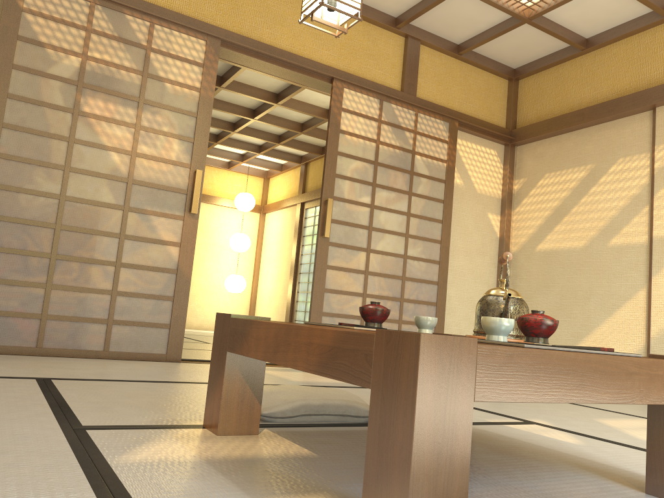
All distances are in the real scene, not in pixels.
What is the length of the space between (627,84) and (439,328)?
2.51 meters

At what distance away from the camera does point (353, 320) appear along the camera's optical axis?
450 cm

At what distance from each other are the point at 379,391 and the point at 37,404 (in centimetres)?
135

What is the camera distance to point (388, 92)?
485cm

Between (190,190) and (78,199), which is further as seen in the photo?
(190,190)

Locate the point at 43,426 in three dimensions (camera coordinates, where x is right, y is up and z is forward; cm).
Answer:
(-78, -48, 156)

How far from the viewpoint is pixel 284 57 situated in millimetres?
4363

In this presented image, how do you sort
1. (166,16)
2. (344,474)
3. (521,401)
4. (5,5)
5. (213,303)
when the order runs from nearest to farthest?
(521,401) < (344,474) < (5,5) < (166,16) < (213,303)

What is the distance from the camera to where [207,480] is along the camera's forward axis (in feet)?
3.98

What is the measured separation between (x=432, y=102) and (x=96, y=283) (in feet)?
10.5

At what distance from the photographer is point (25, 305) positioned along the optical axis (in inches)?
132

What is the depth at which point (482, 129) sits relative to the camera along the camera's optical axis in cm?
537

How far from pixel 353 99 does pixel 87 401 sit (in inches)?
130

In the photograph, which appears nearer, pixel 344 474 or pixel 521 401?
pixel 521 401

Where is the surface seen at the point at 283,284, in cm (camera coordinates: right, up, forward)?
(-81, -59, 960)

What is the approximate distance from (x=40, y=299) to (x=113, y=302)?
1.35 ft

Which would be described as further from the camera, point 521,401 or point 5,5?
point 5,5

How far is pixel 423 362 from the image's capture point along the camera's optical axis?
95 centimetres

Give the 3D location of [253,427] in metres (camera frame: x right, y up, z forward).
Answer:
(-0.23, -0.53, 1.71)

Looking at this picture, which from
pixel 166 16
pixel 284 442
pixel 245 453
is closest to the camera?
pixel 245 453

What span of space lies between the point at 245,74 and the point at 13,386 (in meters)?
5.00

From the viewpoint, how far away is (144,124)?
377 cm

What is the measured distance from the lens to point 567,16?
15.4ft
